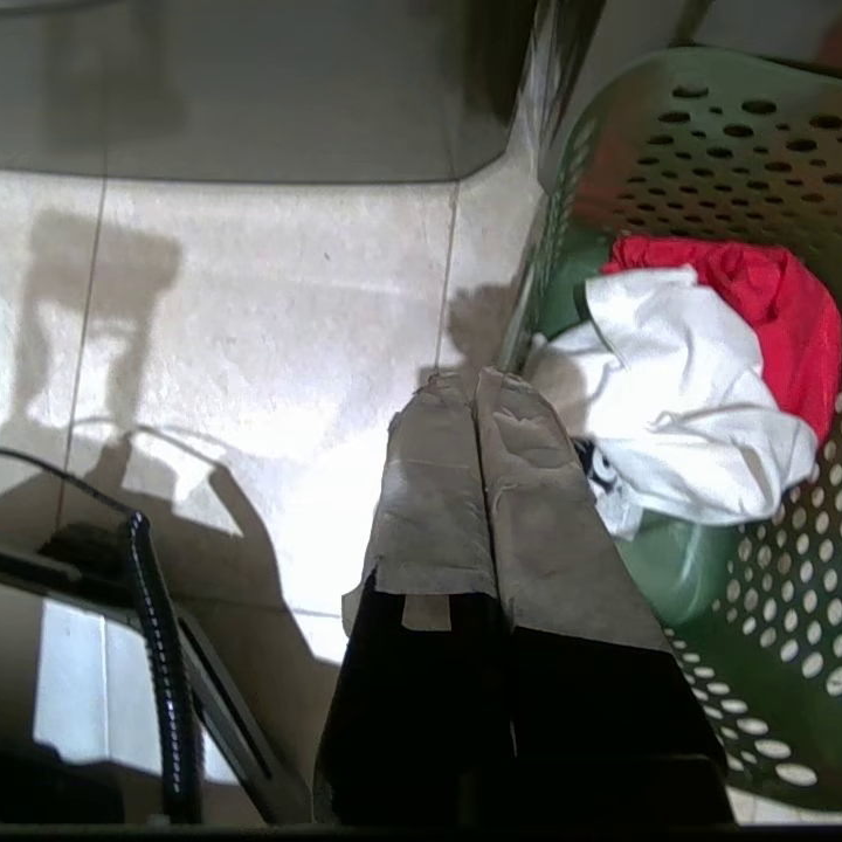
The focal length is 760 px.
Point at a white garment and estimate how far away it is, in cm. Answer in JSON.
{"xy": [648, 381], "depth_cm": 58.6}
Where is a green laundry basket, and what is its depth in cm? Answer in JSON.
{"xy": [841, 609], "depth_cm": 52.8}
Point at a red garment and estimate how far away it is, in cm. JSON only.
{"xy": [758, 276], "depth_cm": 59.2}
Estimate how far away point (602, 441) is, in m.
0.596
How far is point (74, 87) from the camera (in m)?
0.546
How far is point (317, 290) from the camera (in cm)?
73.3
